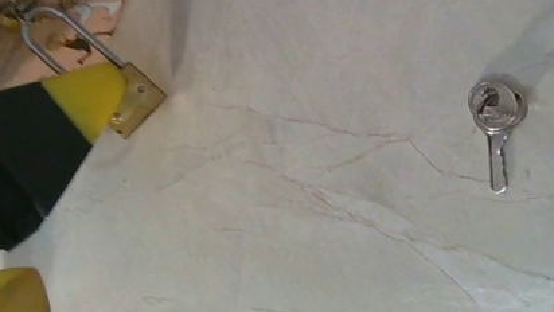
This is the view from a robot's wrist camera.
**Question:** How far to the side of the end effector does the tiny thin silvery-grey metal key at 494,125 lie?
**Answer:** Right by 2.3 inches

**Question:** Along the approach direction, how far is the tiny thin silvery-grey metal key at 494,125 past the fingertips?
**Answer:** Approximately 2.8 inches

